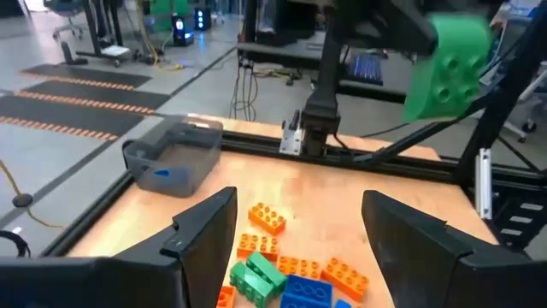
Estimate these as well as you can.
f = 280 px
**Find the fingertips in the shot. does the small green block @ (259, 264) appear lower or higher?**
Lower

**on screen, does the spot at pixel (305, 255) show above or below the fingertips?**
Below

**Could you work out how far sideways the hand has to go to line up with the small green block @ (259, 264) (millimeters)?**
Left 35 mm

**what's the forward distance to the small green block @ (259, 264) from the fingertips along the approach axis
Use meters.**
Around 0.226 m

